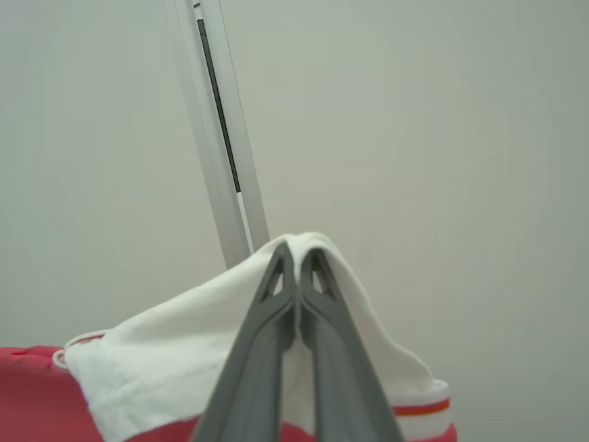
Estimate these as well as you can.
How far does pixel <515, 105> lie from the point of view of this shot? I need it in inches. Reply in plain English.
Answer:
Its depth is about 14.4 in.
Depth to pixel <505, 309>, please. I need it in inches. Reply in plain English.
Answer:
The depth is 15.6 in.
I'm trying to figure out if pixel <124, 208> or pixel <445, 163> is closer to the camera. Which? Reply in plain English.
Answer:
Pixel <445, 163> sits closer.
Depth of pixel <150, 19> from the viewer? I need it in inches. Reply in plain English.
Answer:
About 19.0 in from the camera.
Would pixel <378, 243> be more than 40 in from the camera in this shot?
Answer:
no
Judge whether pixel <575, 205> lies more than 10 in away from the camera.
Answer:
yes
From pixel <378, 243>, how far is pixel <505, 309>? I need it in inches. Reply in plain English.
Answer:
Just about 6.5 in.
Distance from pixel <124, 208> to pixel <575, 205>? I need it in inches. Reply in plain English.
Answer:
Roughly 24.4 in.
